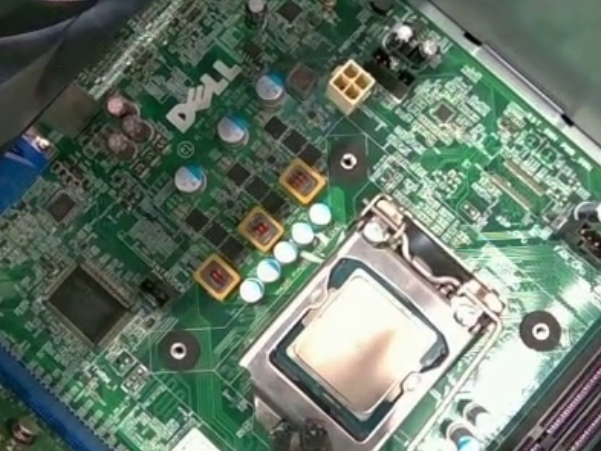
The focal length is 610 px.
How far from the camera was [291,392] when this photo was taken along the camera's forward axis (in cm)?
17.1

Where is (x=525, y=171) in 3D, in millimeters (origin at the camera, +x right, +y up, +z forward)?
(68, 16, 186)

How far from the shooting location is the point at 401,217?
0.182 m

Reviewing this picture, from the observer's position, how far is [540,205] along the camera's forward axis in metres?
0.186

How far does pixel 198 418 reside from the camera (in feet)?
0.582

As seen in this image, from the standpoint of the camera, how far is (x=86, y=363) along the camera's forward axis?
0.177m

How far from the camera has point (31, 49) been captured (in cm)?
12.6

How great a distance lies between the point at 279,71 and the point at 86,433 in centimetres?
12.1

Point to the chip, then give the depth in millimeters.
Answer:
(361, 343), 175 millimeters

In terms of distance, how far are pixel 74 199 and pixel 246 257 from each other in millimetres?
56

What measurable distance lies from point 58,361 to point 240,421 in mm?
57

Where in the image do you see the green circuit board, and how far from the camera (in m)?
(120, 378), 0.177 m

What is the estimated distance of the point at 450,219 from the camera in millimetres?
184

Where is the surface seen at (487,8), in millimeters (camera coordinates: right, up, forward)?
(54, 64, 178)

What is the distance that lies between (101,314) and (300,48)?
3.96 inches

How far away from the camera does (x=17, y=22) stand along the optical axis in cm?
11.9
